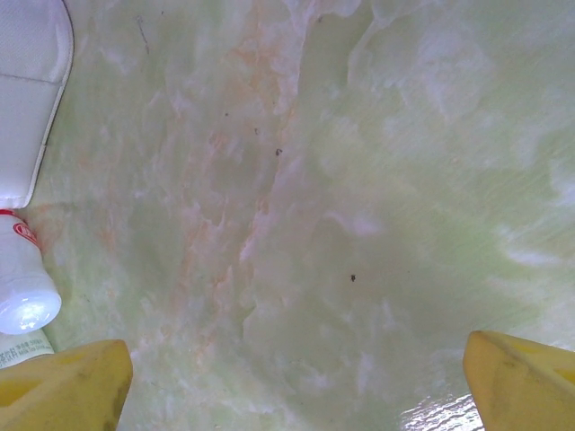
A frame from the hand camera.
How far apart sideways are the gripper tips and the red-capped bottle near (x=22, y=292), and in what direction? A rough figure will do. Reply in plain English.
Should be 0.26 m left.
How much farther forward along the gripper's pointing direction is the red-capped bottle near (x=22, y=292) than the fingertips? A rough figure will do. Reply in plain English.
0.20 m.
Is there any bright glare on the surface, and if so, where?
Yes, near the bottom right
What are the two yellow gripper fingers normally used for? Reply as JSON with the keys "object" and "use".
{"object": "yellow gripper fingers", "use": "grasping and holding objects"}
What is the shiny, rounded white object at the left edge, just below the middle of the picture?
A white plastic bottle
